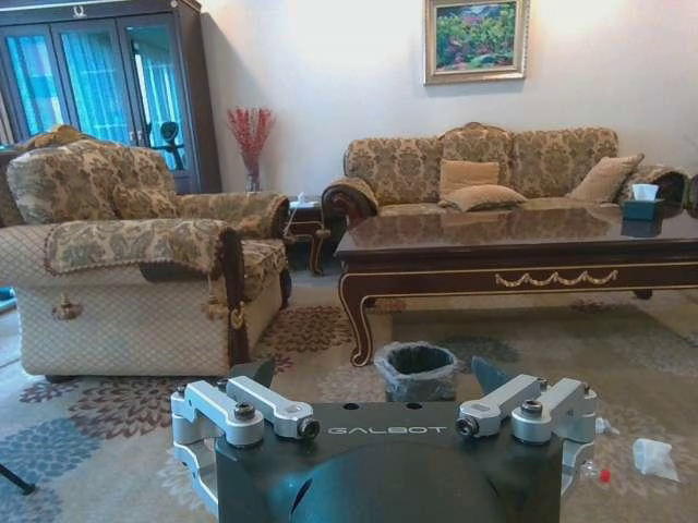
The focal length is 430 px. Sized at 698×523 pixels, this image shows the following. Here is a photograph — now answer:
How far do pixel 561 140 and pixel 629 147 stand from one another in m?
0.72

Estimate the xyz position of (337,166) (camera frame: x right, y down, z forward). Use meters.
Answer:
(-0.119, -0.876, 3.710)

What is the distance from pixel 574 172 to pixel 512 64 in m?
1.00

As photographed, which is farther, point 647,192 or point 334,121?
point 334,121

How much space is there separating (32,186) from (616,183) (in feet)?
10.48

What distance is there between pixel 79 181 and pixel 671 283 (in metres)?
2.34

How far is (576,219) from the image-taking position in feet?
6.64

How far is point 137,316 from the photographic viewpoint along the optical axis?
1.65 metres

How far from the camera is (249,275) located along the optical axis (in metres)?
1.82

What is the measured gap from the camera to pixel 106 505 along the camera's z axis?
45.38 inches

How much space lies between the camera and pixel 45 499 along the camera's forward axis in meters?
1.18

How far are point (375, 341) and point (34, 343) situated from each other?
4.675ft

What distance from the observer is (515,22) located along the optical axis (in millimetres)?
3313

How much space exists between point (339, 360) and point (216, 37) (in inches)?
119.20

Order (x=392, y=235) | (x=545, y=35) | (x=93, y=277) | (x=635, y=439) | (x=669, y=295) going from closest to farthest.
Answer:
(x=635, y=439) < (x=93, y=277) < (x=392, y=235) < (x=669, y=295) < (x=545, y=35)

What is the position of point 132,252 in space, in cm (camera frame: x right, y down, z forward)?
(-73.4, -5.2, 143.4)

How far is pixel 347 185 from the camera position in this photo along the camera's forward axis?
112.89 inches

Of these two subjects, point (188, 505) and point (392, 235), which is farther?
point (392, 235)

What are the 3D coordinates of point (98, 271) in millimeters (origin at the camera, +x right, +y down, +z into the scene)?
(-870, 14, 1469)

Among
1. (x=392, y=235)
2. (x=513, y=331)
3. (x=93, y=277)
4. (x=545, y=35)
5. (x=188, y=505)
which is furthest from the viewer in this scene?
(x=545, y=35)

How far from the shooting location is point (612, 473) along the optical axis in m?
1.16

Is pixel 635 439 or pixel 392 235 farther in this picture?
pixel 392 235

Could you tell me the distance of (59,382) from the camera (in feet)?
5.91
